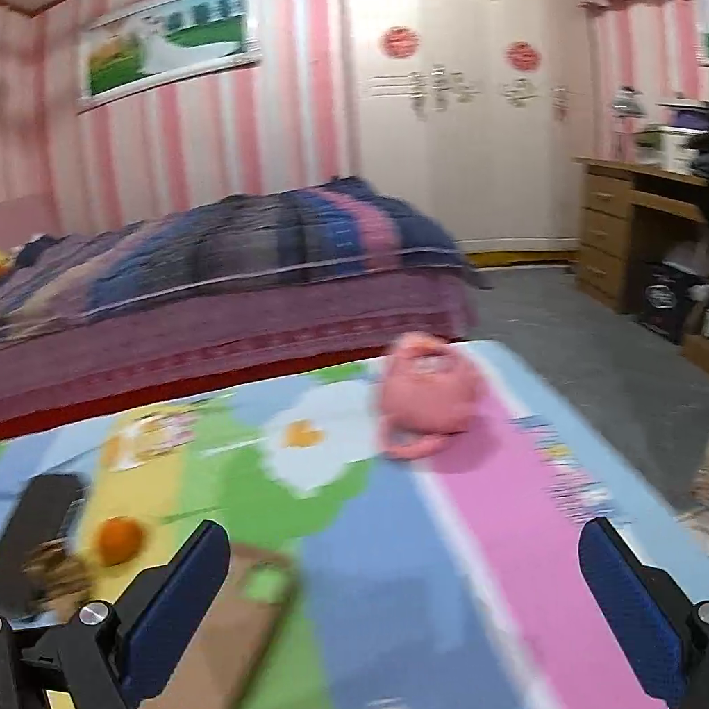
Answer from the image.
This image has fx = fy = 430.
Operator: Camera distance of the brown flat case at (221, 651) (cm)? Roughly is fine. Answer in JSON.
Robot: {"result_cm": 20}
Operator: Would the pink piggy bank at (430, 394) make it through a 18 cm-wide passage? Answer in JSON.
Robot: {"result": true}
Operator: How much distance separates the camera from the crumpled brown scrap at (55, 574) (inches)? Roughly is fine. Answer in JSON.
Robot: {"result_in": 8}
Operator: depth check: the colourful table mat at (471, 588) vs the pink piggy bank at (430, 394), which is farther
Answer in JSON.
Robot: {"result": "pink piggy bank"}
